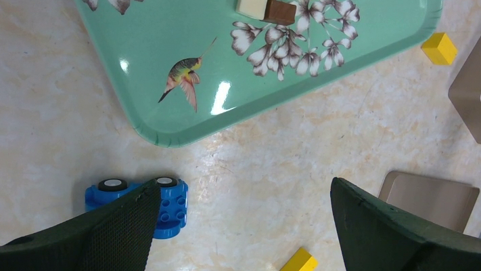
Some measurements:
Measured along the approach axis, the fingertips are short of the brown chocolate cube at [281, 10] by 21.6cm.
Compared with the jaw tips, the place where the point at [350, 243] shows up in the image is lower.
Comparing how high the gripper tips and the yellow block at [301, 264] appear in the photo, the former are higher.
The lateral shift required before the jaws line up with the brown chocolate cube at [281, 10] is 3.6cm right.
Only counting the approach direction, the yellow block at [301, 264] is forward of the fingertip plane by 6.0cm.
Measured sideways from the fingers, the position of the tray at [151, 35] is 8.5cm left.
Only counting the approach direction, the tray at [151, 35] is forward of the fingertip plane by 16.3cm.
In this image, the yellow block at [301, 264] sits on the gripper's right.
